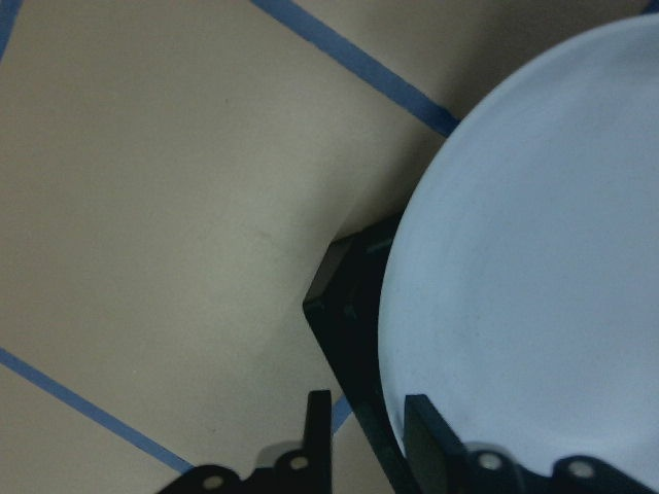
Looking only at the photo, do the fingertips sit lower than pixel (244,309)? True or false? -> True.
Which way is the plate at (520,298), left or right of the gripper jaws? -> right
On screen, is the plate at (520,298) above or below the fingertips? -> Above.
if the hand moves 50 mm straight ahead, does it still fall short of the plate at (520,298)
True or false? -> False.
